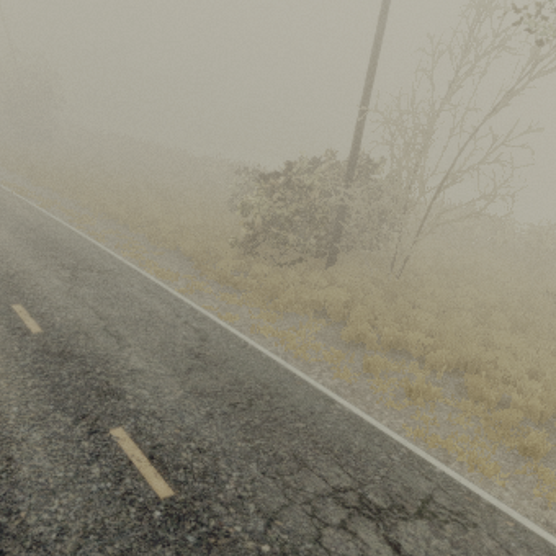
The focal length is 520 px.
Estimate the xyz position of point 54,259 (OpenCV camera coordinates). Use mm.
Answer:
(-5916, -457, 13700)

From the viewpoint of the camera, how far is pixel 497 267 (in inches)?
779

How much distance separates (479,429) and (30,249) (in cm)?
1208

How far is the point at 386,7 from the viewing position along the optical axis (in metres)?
15.2

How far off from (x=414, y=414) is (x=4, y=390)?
21.2ft

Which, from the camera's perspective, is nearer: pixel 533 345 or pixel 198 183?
pixel 533 345

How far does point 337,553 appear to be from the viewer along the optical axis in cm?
514

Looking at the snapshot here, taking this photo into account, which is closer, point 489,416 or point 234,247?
point 489,416

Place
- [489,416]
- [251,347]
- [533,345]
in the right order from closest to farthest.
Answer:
1. [489,416]
2. [251,347]
3. [533,345]

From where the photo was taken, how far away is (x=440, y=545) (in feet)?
18.1

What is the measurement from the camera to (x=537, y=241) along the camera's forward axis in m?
20.7

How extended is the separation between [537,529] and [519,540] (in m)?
0.43

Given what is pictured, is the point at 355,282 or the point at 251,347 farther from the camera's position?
the point at 355,282

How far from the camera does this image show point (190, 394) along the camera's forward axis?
7828 millimetres

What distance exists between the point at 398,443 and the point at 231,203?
18198mm

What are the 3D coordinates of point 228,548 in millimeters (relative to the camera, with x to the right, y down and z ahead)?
(-502, 2714, 4982)

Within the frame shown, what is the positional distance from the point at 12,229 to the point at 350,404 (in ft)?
41.3

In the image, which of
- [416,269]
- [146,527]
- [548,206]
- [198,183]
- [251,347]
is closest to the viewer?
[146,527]

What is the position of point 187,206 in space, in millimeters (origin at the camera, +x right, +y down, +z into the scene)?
(-4061, -3061, 23444)

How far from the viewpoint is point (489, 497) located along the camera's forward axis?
6568 mm

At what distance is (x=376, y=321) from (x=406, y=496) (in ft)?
22.6

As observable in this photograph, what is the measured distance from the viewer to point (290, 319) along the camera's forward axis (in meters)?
12.3
